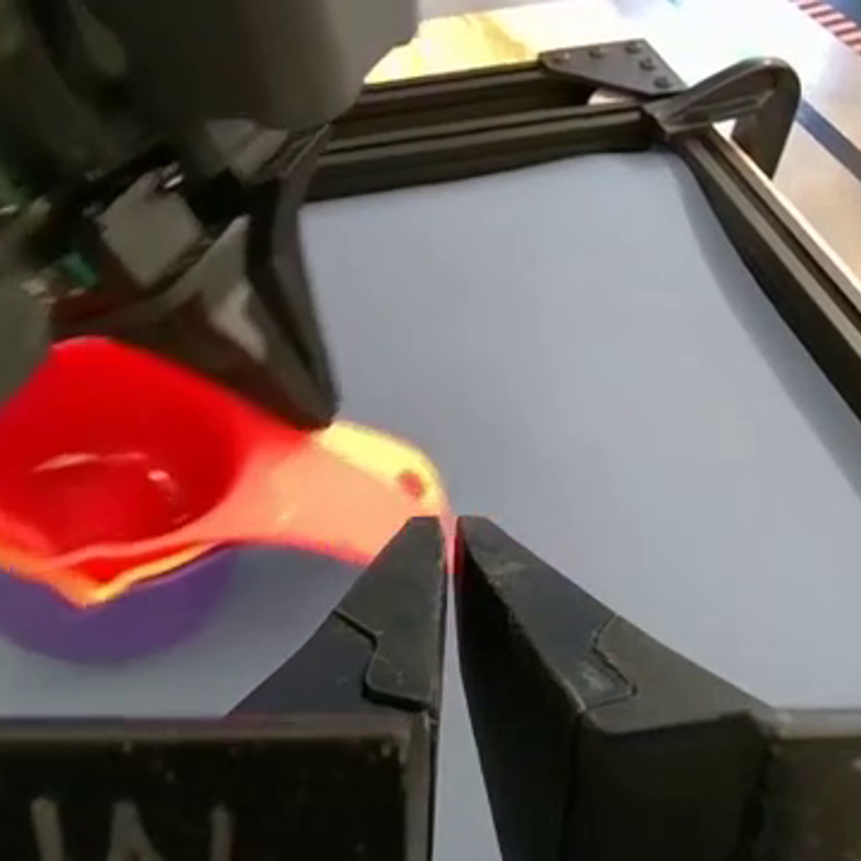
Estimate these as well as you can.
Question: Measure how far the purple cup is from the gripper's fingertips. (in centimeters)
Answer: 16.6

